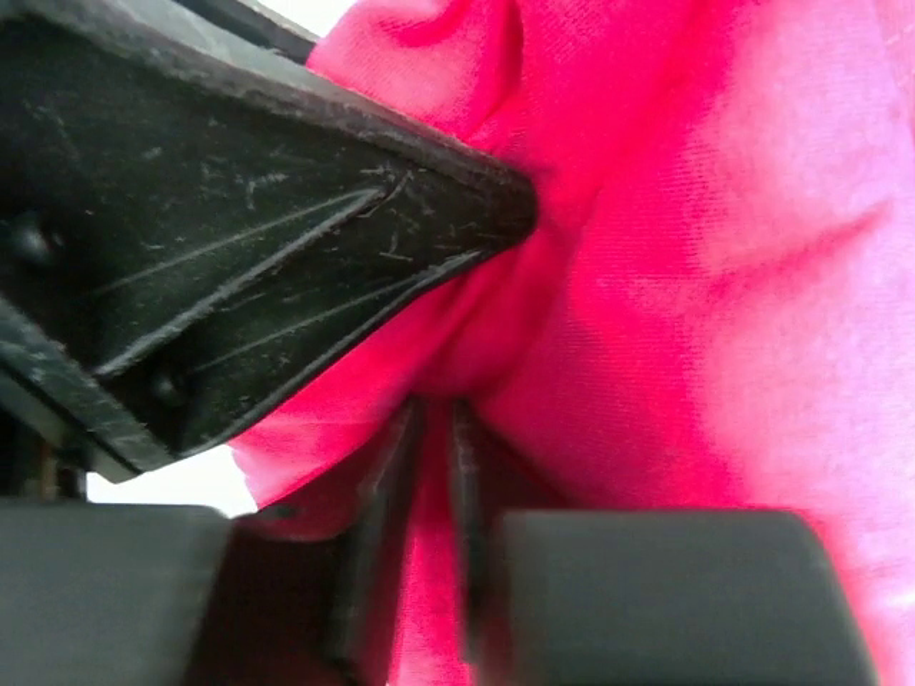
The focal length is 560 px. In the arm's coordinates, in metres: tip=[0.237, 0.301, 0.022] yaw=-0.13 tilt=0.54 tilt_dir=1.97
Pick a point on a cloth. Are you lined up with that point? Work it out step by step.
Cloth: at (694, 339)
Where the gripper would land: (434, 413)
Gap right in the image: about 0.056 m
Gap up in the image: about 0.039 m
Image right, in the arm's axes = (cos(yaw), sin(yaw)) = (cos(-0.13), sin(-0.13)) = (0.992, -0.130)
Image up, in the arm's axes = (-sin(yaw), cos(yaw)) = (0.130, 0.992)
Move = gap right * image right + gap up * image up = 0.056 * (0.992, -0.130) + 0.039 * (0.130, 0.992) = (0.061, 0.031) m
New position = tip + move = (0.237, 0.301) + (0.061, 0.031) = (0.298, 0.332) m
Distance to move = sqrt(0.061^2 + 0.031^2) = 0.068 m
Lined up (within 0.02 m)? 0.068 >= 0.02, so no
